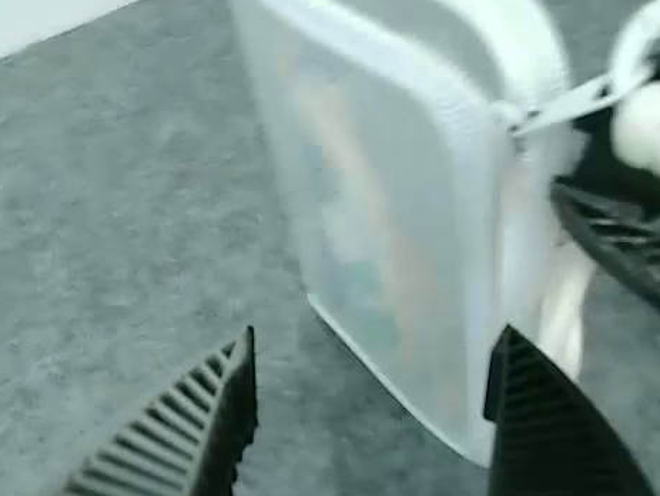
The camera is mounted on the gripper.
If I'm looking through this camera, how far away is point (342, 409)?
About 28.2 cm.
